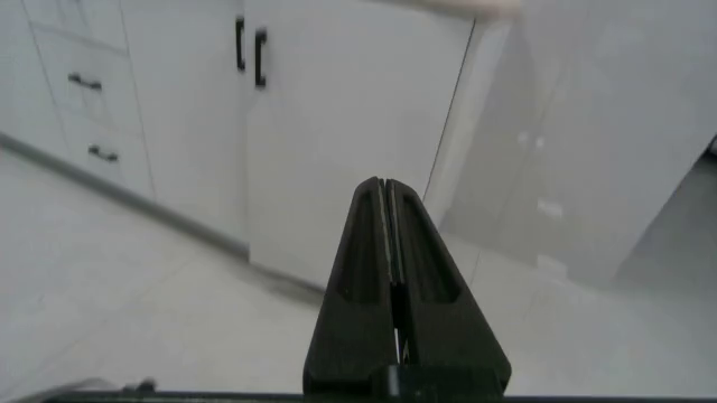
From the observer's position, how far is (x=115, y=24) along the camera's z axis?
0.805 metres

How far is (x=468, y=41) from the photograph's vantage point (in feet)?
1.728

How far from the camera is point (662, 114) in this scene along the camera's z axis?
0.920 m

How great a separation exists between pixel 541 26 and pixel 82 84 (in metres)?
1.215

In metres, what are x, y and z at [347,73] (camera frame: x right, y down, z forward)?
(-0.018, -0.222, 0.627)

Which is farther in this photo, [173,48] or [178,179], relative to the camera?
[178,179]

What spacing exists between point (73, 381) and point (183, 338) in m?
0.203

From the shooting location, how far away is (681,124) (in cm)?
91.3

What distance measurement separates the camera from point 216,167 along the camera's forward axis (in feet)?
2.802

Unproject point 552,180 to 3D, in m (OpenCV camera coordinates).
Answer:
(0.584, -0.064, 1.093)

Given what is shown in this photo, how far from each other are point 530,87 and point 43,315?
52.96 inches

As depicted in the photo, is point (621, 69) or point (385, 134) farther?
point (621, 69)

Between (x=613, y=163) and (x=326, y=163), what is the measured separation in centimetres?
82.5

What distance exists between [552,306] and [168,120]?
123.5cm

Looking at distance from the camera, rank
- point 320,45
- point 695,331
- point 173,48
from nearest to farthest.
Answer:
point 320,45
point 173,48
point 695,331

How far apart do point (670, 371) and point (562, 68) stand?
2.941 ft

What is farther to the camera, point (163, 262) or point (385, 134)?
point (163, 262)

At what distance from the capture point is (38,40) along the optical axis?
0.952 m

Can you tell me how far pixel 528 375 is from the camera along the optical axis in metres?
0.932

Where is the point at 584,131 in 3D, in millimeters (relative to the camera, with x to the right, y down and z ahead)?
(626, -196, 1005)

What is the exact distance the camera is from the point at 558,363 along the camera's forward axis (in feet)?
3.210

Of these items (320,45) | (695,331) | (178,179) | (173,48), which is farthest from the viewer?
(695,331)

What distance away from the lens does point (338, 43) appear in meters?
0.611
